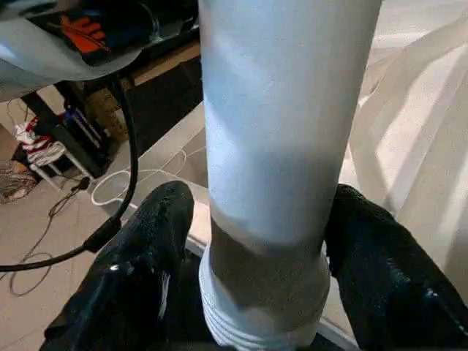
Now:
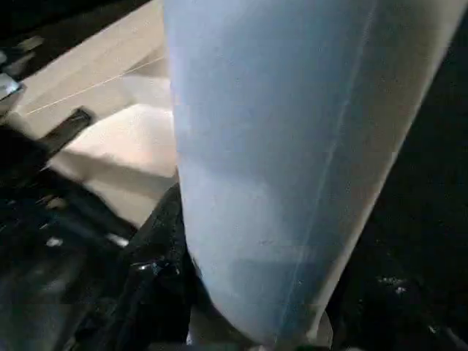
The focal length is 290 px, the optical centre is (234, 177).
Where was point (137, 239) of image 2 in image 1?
on the gripper
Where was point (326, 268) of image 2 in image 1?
on the gripper
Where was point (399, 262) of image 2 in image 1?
on the gripper
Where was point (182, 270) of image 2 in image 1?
on the gripper
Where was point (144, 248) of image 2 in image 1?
on the gripper
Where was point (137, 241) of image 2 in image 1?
on the gripper
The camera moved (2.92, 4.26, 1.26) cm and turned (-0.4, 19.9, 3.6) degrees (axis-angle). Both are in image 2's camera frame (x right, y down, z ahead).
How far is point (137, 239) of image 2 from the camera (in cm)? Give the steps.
Same point in image 1: it moves with the camera, so can't triangulate
Depth ≈ 7.1 cm
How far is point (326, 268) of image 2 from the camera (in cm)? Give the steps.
Same point in image 1: it moves with the camera, so can't triangulate
Depth ≈ 6.6 cm
